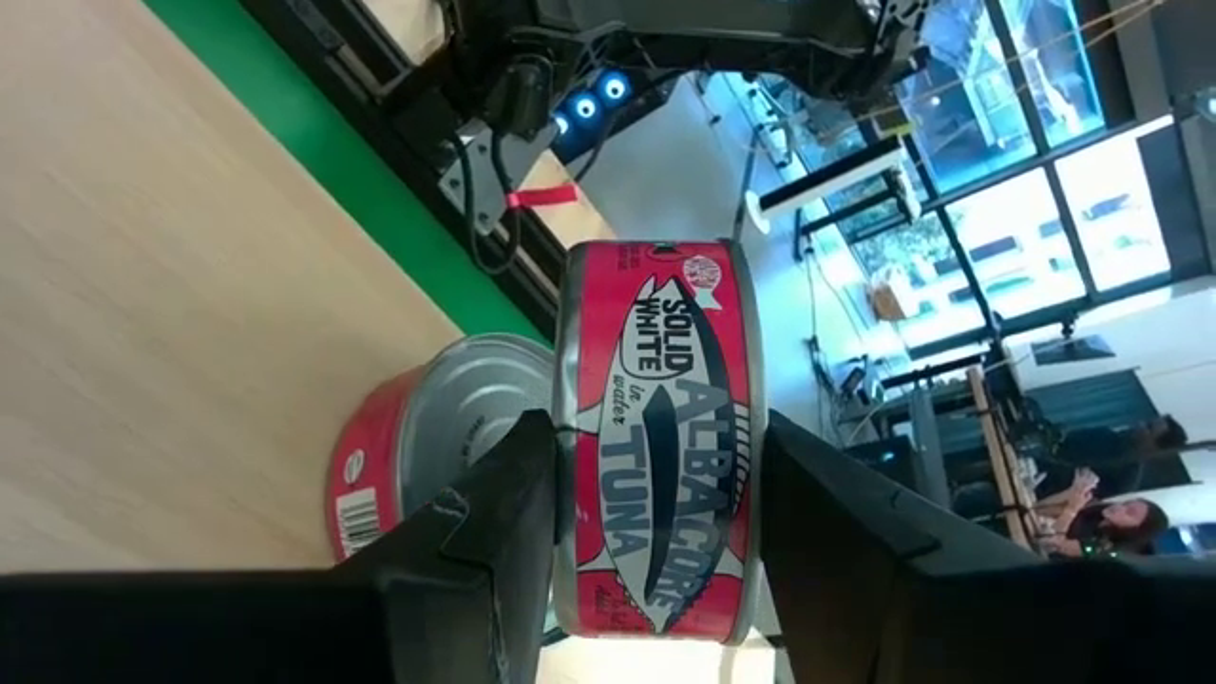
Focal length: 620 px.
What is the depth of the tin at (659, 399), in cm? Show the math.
Real size ~ 6.7 cm
Edge pixels: (656, 636), (662, 245)
Size in pixels = sqrt((662 - 656)**2 + (636 - 245)**2) = 391 px
Distance from the camera = focal length * real size / size in pixels = 620 * 6.7 / 391 = 10.6 cm
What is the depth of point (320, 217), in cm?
18.2
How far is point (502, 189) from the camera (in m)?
0.441
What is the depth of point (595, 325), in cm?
10.5
